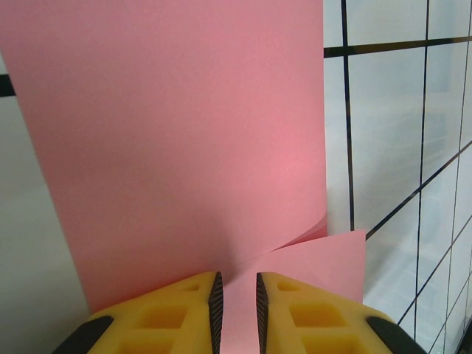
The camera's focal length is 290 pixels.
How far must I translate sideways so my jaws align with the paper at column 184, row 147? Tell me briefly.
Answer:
Probably 1.5 centimeters left.
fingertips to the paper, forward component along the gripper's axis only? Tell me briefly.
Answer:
0.8 centimeters more.
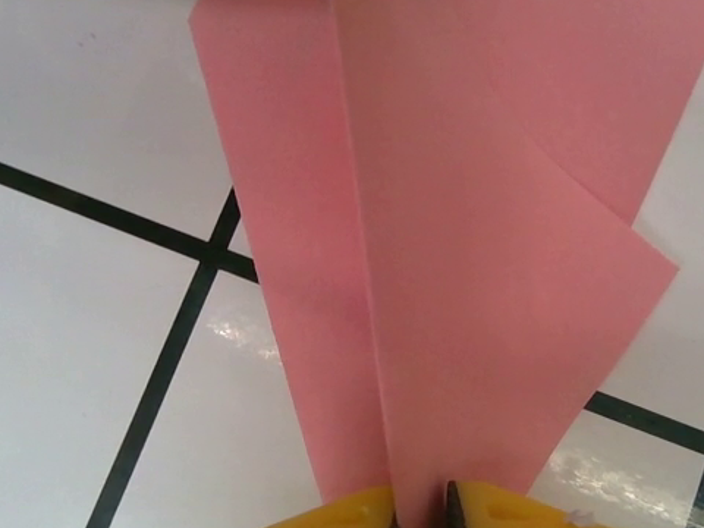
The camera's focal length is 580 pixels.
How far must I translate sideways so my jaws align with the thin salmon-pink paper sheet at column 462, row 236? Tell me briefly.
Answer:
Probably 0.6 centimeters right.
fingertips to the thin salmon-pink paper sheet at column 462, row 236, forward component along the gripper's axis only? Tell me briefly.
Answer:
3.0 centimeters more.
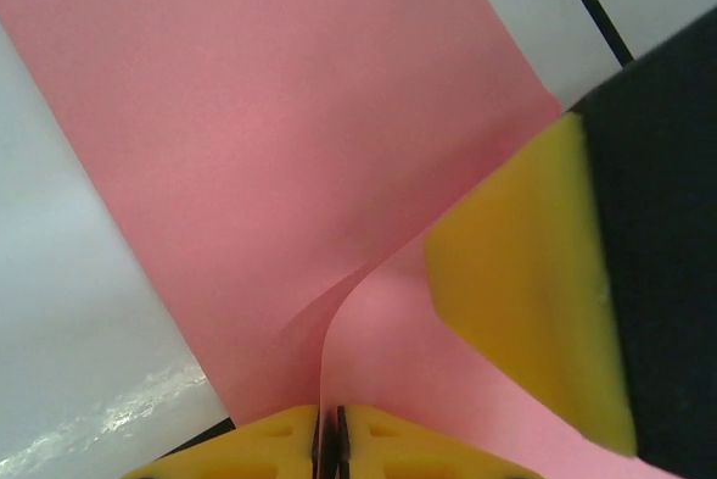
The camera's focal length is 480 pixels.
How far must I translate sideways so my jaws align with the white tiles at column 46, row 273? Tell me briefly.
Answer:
Probably 5.6 centimeters left.
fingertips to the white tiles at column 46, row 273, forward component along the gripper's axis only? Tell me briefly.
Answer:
1.2 centimeters more.
